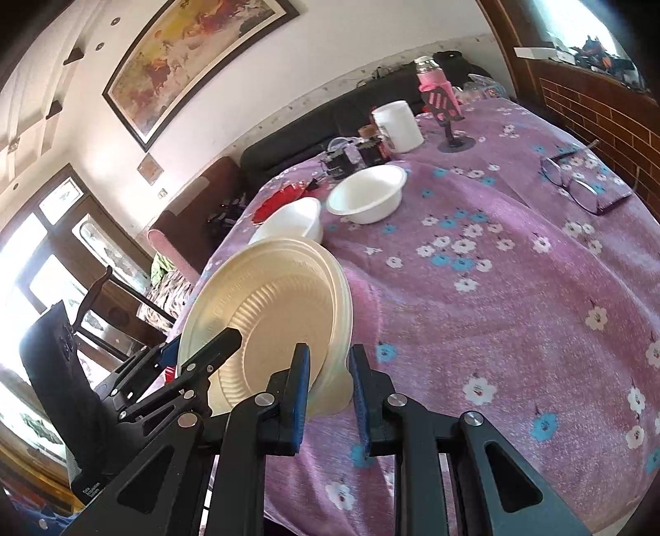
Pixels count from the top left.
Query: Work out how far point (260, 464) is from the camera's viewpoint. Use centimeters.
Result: around 5.4 centimeters
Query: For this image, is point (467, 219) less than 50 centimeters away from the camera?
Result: yep
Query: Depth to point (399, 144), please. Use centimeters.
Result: around 47.9 centimeters
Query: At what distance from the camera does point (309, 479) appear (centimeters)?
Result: around 16.8 centimeters
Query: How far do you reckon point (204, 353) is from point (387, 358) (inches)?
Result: around 6.0 inches
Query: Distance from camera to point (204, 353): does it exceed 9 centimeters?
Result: yep
